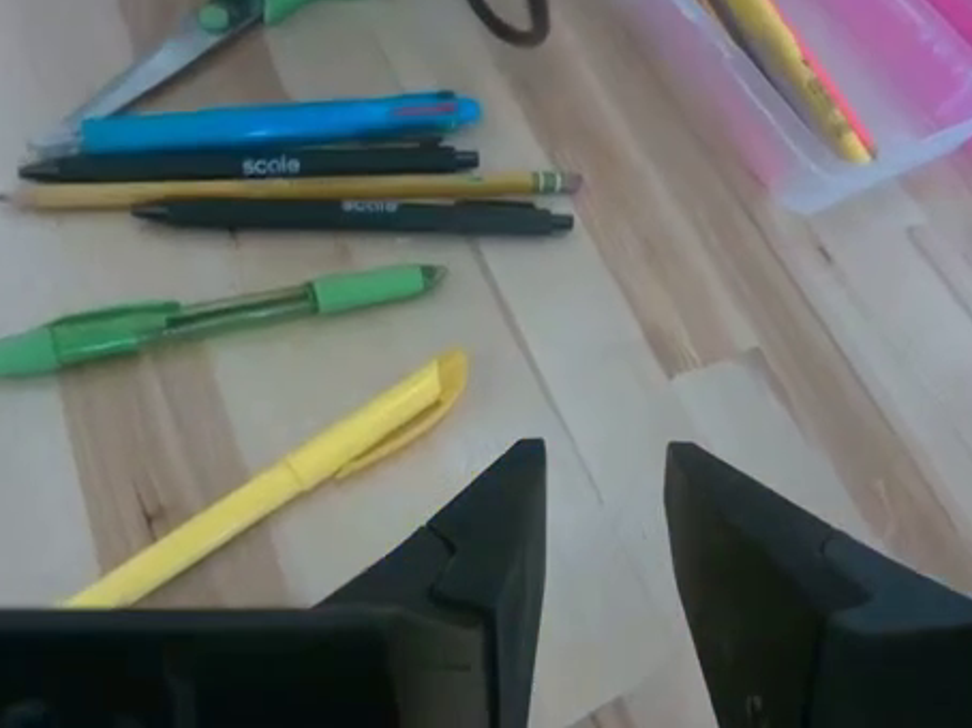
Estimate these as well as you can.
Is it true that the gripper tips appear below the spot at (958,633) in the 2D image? No.
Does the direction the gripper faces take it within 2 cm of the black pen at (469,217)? no
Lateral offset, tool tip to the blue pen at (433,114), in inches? That's 2.0 in to the left.
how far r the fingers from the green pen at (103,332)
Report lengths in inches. 6.2 in away.
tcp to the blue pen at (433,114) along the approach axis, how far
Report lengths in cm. Approx. 17.7 cm.
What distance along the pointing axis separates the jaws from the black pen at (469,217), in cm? Approximately 15.0 cm.
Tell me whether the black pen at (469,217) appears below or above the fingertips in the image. The black pen at (469,217) appears above the fingertips in the image.
